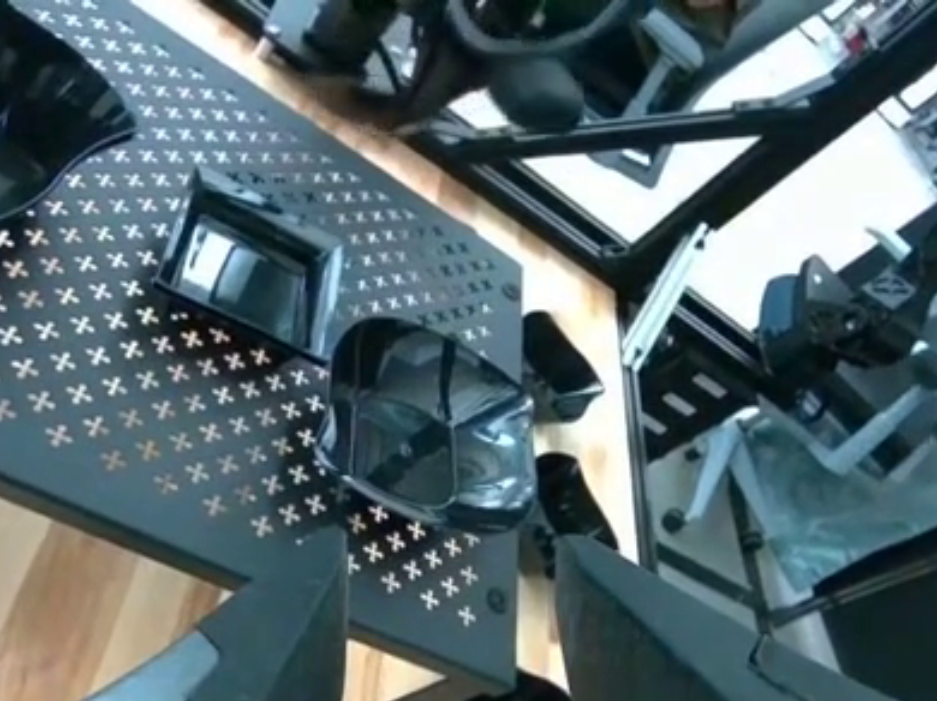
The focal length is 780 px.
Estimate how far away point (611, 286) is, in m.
0.815
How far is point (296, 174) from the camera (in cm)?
33.5
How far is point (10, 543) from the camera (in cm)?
34.1
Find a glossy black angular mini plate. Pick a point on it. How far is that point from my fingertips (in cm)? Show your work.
Where the fingertips would meet: pixel (468, 575), depth ≈ 11.0 cm
Glossy black angular mini plate: pixel (251, 262), depth ≈ 28.1 cm
Forward = object depth − fingertip depth = 28.1 − 11.0 = 17.1 cm
Right of the fingertips ≈ -6.3 cm
Down from the fingertips ≈ -8.3 cm
Total distance = √(forward² + right² + down²) = √(17.1² + (-6.3)² + (-8.3)²) = 20.0 cm
